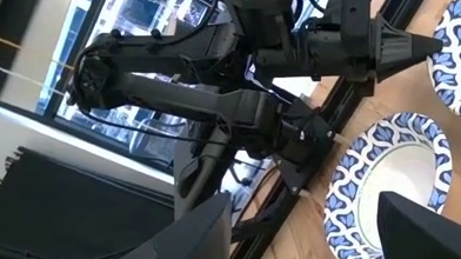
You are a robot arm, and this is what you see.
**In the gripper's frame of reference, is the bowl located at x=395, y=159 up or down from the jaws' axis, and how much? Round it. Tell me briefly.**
Shift 13cm down.

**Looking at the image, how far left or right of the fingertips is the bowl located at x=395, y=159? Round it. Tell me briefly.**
Probably 14cm to the right.

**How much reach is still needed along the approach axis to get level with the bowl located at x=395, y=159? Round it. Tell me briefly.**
33cm.

